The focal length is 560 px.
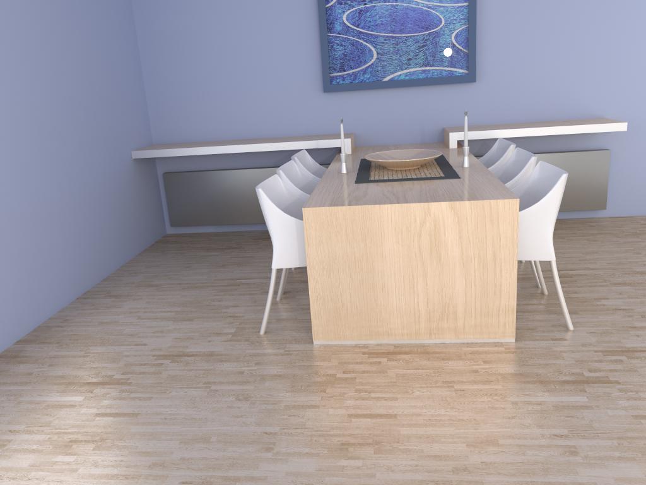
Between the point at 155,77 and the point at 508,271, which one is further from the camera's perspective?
the point at 155,77

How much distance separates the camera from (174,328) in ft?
10.5

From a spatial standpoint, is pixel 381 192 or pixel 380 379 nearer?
pixel 380 379

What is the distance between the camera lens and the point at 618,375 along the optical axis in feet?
7.85

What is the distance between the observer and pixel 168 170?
513 cm

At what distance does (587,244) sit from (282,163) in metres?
2.57

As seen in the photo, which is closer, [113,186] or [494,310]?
[494,310]

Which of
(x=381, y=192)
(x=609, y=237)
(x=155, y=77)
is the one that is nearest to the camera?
(x=381, y=192)

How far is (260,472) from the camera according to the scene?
1956 millimetres

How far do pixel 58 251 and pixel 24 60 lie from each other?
3.84 ft

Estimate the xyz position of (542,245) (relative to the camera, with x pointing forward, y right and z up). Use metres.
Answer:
(2.75, 1.08, -0.02)

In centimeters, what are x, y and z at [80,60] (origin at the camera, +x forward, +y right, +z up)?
(392, -170, 128)

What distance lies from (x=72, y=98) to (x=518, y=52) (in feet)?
11.2

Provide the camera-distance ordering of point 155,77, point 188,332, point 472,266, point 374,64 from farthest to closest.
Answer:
1. point 155,77
2. point 374,64
3. point 188,332
4. point 472,266

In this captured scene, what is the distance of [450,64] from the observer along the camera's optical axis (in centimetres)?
454

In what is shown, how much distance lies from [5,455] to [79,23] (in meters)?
2.98

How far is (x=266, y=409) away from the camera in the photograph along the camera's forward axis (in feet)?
7.64

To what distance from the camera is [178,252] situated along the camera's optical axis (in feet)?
15.3

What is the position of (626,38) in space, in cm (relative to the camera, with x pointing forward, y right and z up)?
(441, 239, 160)

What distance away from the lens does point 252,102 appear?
16.0 feet

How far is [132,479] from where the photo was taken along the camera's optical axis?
6.45 ft

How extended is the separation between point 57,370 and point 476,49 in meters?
3.82

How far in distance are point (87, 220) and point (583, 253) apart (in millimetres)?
3506
